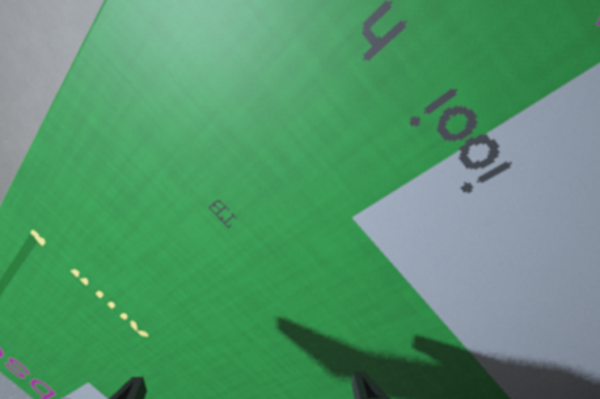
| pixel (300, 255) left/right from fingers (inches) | right by 0.7 |
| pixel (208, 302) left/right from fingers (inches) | left by 0.9 |
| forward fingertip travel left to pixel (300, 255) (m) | 0.034 |
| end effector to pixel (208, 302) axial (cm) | 4.8 |
